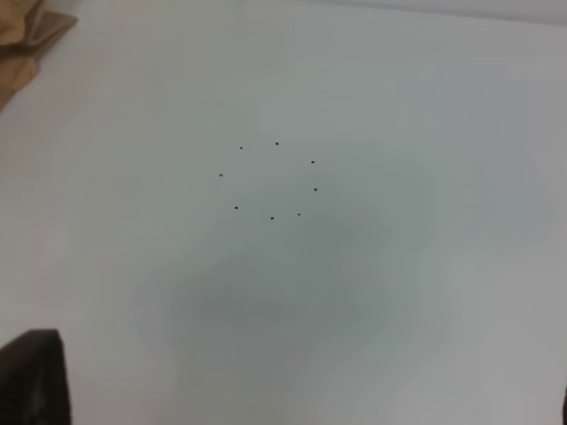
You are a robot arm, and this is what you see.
1. What's the distance from my viewpoint to the spot at <540, 151>? [mm] Use a full sentence.
Along the camera's viewing axis, the spot at <540, 151> is 558 millimetres out.
2. whats closer to the camera the spot at <321, 138> or the spot at <205, 339>
Use a full sentence.
In the comparison between the spot at <321, 138> and the spot at <205, 339>, the closer to the camera is the spot at <205, 339>.
3. How much distance separates the camera from the spot at <176, 222>? [mm] Use a full sentence.
The z-distance from the camera to the spot at <176, 222> is 490 millimetres.
4. How far is the spot at <522, 57> from me, looking through this camera? [mm] Use a full sentence.
The estimated depth of the spot at <522, 57> from the camera is 645 millimetres.
5. Compare the spot at <399, 302> with the spot at <349, 103>: which one is closer to the camera? Use a full sentence.
Between the spot at <399, 302> and the spot at <349, 103>, the one closer to the camera is the spot at <399, 302>.
